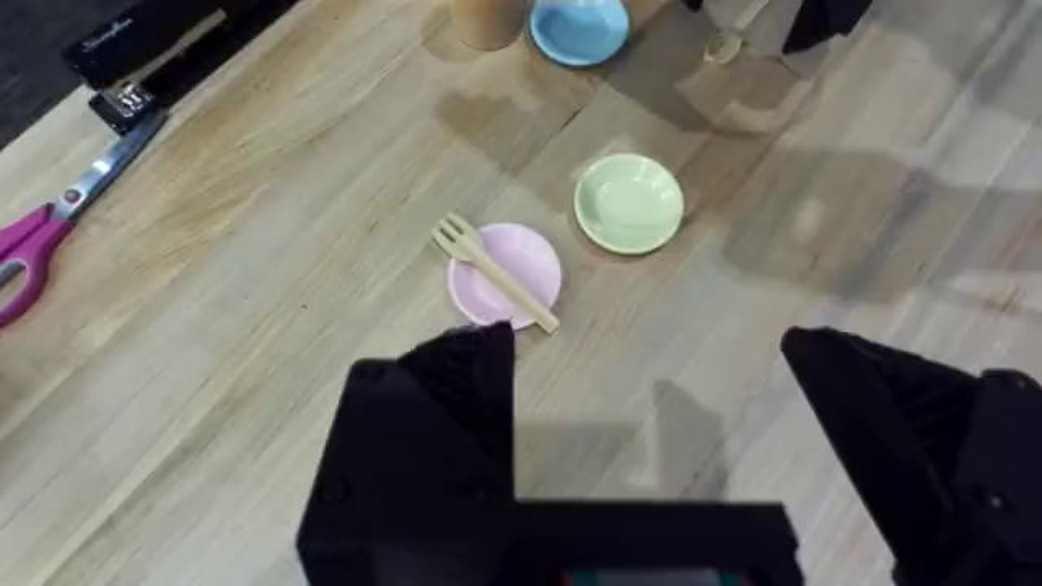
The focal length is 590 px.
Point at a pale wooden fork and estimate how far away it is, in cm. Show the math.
Pixel: (458, 236)
Edge pixels: (441, 221), (552, 333)
Size in the image = √((552 − 441)² + (333 − 221)²) = 158 px
True size ≈ 11.3 cm
Depth = focal length × true size / size in the image = 590 × 11.3 / 158 = 42.2 cm
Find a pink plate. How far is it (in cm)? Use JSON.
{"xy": [518, 249], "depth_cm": 42.5}
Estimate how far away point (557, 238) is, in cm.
43.5
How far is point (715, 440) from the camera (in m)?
0.394
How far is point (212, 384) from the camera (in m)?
0.400
